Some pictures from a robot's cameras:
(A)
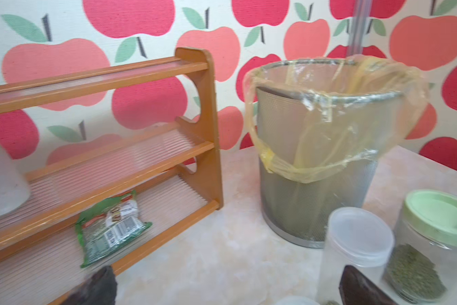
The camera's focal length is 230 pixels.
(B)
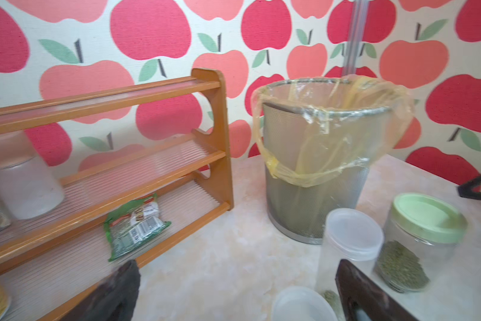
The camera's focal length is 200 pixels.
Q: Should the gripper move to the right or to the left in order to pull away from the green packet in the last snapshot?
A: right
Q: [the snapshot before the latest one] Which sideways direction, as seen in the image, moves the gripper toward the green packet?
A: left
